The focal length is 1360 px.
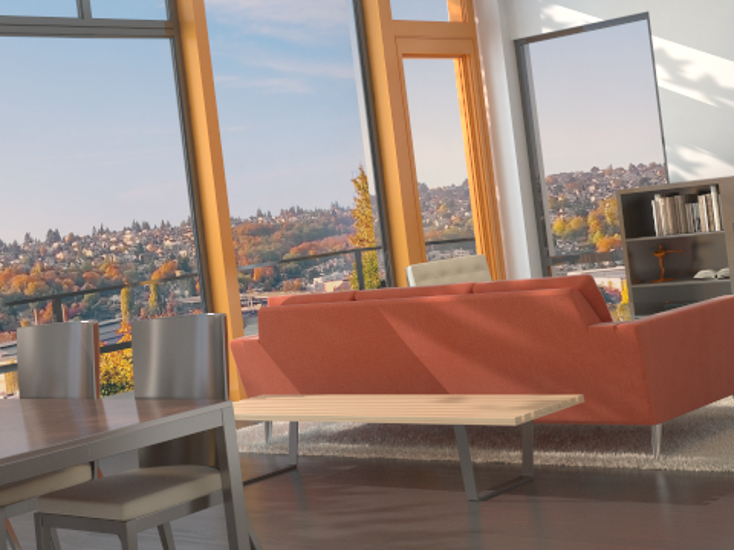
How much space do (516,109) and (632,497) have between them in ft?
22.6

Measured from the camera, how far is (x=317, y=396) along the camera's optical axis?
680cm

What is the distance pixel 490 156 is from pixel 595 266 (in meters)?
1.34

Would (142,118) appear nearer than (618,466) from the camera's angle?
No

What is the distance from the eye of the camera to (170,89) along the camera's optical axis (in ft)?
31.3

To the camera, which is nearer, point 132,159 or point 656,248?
point 132,159

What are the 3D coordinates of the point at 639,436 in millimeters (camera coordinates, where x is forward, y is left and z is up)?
(6379, -1285, -757)

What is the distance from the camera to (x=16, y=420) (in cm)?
445

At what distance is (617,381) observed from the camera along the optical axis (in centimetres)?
583

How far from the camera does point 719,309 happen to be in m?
6.20

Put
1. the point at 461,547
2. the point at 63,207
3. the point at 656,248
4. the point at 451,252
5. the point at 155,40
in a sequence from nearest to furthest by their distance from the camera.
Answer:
1. the point at 461,547
2. the point at 63,207
3. the point at 155,40
4. the point at 656,248
5. the point at 451,252

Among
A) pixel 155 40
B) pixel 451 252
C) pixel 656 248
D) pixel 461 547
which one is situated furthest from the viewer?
pixel 451 252

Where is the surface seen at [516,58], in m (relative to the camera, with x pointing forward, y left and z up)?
(11.85, -1.32, 1.91)

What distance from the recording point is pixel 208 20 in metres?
9.84

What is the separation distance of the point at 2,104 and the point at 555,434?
4.17 m

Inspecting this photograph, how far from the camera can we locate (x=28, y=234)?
867cm

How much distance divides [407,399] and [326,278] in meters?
4.33

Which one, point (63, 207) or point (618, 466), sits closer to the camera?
point (618, 466)

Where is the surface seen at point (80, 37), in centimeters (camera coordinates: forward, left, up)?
(900, 190, 158)

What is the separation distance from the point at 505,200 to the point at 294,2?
107 inches

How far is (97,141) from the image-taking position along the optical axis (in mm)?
9079

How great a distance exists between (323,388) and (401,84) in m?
4.56

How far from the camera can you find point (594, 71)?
447 inches
